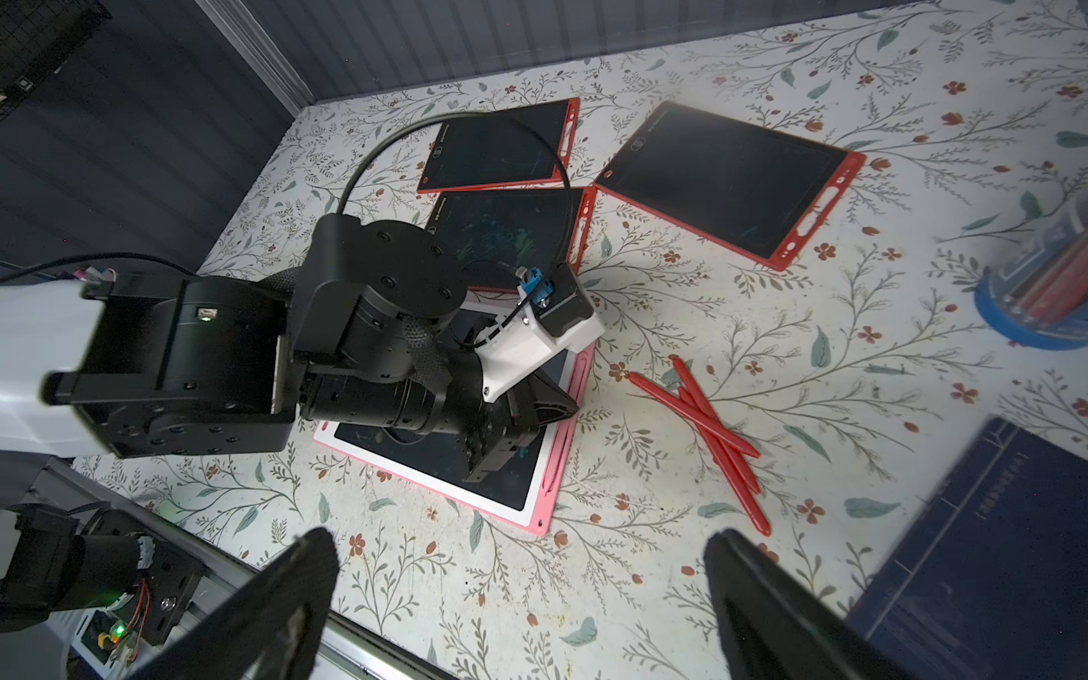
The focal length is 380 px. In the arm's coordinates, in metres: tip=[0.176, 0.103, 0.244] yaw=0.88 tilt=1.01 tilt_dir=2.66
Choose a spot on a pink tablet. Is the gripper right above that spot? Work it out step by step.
Pink tablet: pixel (547, 470)
Where the gripper would land: (623, 562)
Gap right in the picture ≈ -0.057 m
Gap up in the picture ≈ 0.064 m
Picture right, in the arm's axes = (cos(yaw), sin(yaw)) = (cos(0.88), sin(0.88)) = (0.637, 0.771)
Picture up, in the arm's axes = (-sin(yaw), cos(yaw)) = (-0.771, 0.637)
Move = gap right × picture right + gap up × picture up = -0.057 × (0.637, 0.771) + 0.064 × (-0.771, 0.637) = (-0.086, -0.003) m
Target = tip + move = (0.176, 0.103) + (-0.086, -0.003) = (0.090, 0.100) m
Length of the move = √((-0.086)² + (-0.003)²) = 0.086 m
Lined up (within 0.02 m)? 0.086 ≥ 0.02, so no
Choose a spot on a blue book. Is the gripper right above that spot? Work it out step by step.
Blue book: pixel (972, 560)
Where the gripper would land: (623, 562)
Gap right in the picture ≈ 0.203 m
Gap up in the picture ≈ 0.003 m
Picture right, in the arm's axes = (cos(yaw), sin(yaw)) = (cos(0.88), sin(0.88)) = (0.637, 0.771)
Picture up, in the arm's axes = (-sin(yaw), cos(yaw)) = (-0.771, 0.637)
Move = gap right × picture right + gap up × picture up = 0.203 × (0.637, 0.771) + 0.003 × (-0.771, 0.637) = (0.127, 0.158) m
Target = tip + move = (0.176, 0.103) + (0.127, 0.158) = (0.303, 0.261) m
Length of the move = √(0.127² + 0.158²) = 0.203 m
Lined up (within 0.02 m)? 0.203 ≥ 0.02, so no
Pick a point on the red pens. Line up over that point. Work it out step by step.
Red pens: pixel (706, 436)
Where the gripper would land: (623, 562)
Gap right in the picture ≈ 0.074 m
Gap up in the picture ≈ 0.082 m
Picture right, in the arm's axes = (cos(yaw), sin(yaw)) = (cos(0.88), sin(0.88)) = (0.637, 0.771)
Picture up, in the arm's axes = (-sin(yaw), cos(yaw)) = (-0.771, 0.637)
Move = gap right × picture right + gap up × picture up = 0.074 × (0.637, 0.771) + 0.082 × (-0.771, 0.637) = (-0.016, 0.109) m
Target = tip + move = (0.176, 0.103) + (-0.016, 0.109) = (0.160, 0.212) m
Length of the move = √((-0.016)² + 0.109²) = 0.110 m
Lined up before the move (within 0.02 m)? 0.110 ≥ 0.02, so no
